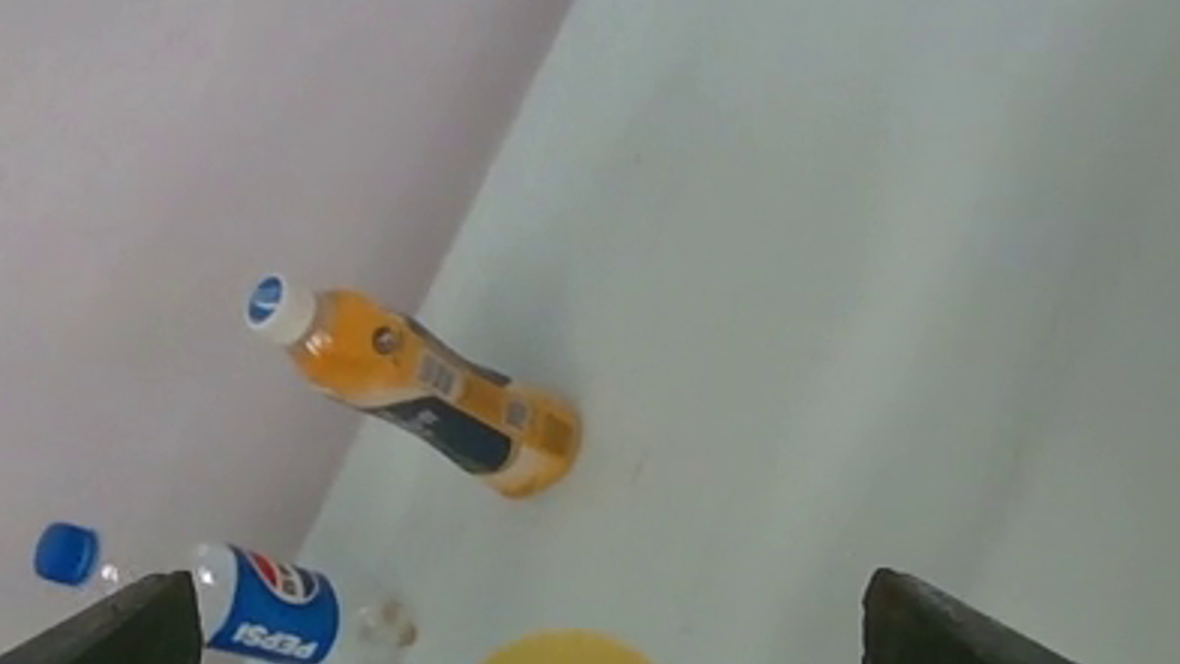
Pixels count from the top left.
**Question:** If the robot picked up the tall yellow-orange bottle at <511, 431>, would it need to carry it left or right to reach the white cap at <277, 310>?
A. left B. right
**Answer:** A

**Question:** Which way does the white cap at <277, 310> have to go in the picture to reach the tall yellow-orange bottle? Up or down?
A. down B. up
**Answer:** A

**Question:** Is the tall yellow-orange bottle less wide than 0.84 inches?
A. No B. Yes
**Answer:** A

